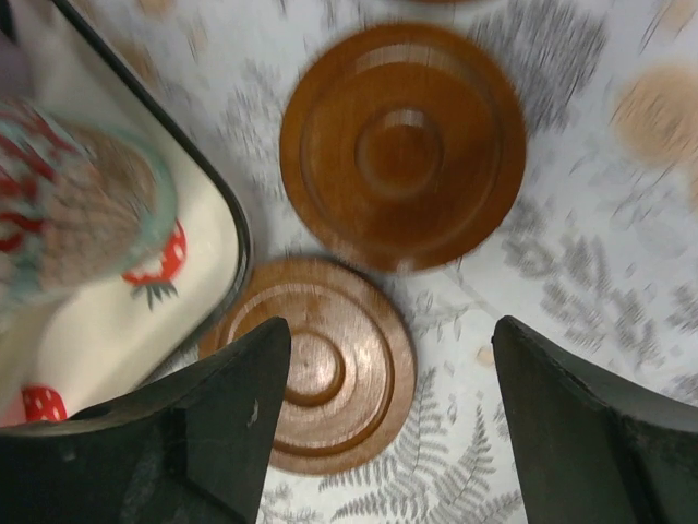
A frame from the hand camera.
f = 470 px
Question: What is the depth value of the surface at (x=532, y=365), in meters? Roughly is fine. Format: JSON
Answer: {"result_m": 0.10}

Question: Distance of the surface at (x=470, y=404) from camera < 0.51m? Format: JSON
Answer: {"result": true}

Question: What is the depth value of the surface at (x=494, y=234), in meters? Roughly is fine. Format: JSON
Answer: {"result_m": 0.21}

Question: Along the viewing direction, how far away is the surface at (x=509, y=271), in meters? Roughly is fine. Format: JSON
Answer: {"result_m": 0.21}

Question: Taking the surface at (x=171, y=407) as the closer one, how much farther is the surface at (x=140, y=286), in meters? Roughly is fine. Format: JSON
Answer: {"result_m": 0.18}

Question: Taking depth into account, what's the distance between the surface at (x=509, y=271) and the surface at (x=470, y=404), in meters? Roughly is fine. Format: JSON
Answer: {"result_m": 0.07}

